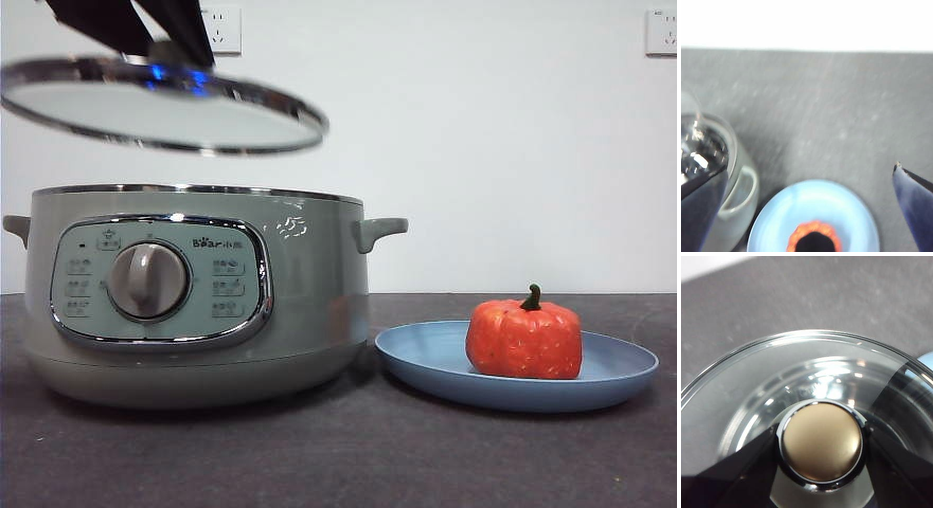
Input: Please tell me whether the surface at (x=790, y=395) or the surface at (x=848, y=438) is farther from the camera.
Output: the surface at (x=790, y=395)
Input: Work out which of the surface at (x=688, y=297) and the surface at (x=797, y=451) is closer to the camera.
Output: the surface at (x=797, y=451)
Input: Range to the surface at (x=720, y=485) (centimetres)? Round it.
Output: approx. 7 cm
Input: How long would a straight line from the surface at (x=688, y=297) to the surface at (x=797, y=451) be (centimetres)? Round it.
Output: approx. 56 cm
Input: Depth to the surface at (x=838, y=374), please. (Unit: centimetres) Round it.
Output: approx. 19 cm
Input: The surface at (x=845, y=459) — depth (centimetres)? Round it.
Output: approx. 11 cm
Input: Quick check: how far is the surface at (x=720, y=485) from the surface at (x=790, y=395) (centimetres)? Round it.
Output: approx. 12 cm
